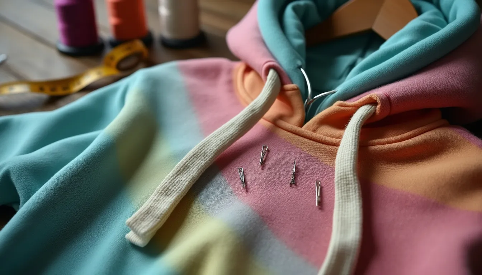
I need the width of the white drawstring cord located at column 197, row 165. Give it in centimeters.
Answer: I'd estimate 2.1 centimeters.
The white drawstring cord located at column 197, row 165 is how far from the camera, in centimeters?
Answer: Somewhere near 52.3 centimeters.
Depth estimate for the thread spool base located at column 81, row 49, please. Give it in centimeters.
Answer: It's 80.1 centimeters away.
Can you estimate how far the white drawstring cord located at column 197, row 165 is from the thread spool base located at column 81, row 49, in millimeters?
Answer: roughly 359 millimeters
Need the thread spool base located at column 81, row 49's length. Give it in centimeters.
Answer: Estimated 6.2 centimeters.
